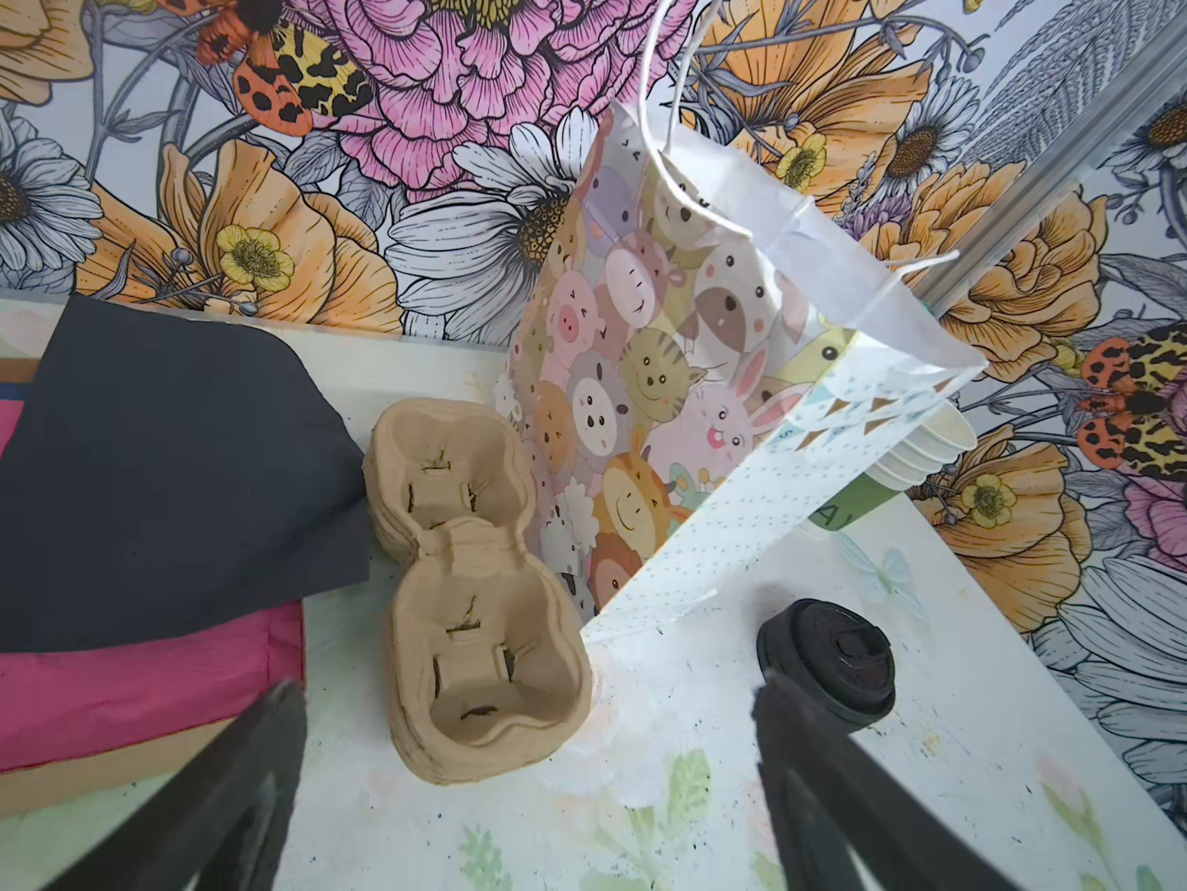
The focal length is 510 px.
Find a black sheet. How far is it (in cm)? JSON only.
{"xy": [141, 471], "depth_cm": 28.5}
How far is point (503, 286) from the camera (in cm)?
53.4
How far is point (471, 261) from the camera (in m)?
0.503
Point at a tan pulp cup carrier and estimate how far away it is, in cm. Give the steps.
Pixel: (482, 659)
Endpoints: (462, 401), (497, 774)
Apparent size = √((497 - 462)² + (774 - 401)²) = 375 px
Actual size ≈ 21.2 cm
Distance from the camera = focal length × actual size / apparent size = 510 × 21.2 / 375 = 28.8 cm
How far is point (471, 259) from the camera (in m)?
0.501
